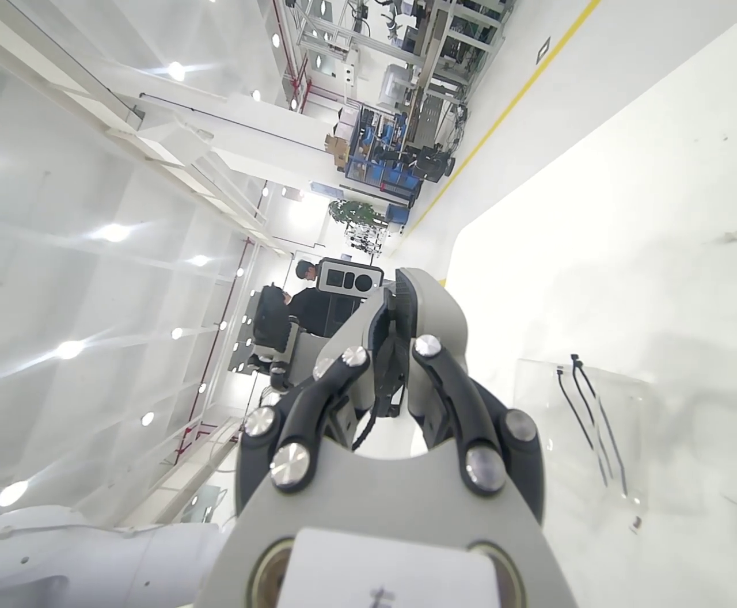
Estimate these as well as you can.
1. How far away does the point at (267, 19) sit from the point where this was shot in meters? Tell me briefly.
5.24 meters from the camera.
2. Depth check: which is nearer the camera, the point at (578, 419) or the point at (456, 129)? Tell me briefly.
The point at (578, 419), I think.
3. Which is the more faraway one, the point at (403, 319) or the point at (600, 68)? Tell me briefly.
That's the point at (600, 68).
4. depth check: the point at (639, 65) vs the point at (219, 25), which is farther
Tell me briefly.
That would be the point at (219, 25).
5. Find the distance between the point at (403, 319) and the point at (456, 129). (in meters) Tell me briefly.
Best guess: 4.26 meters.
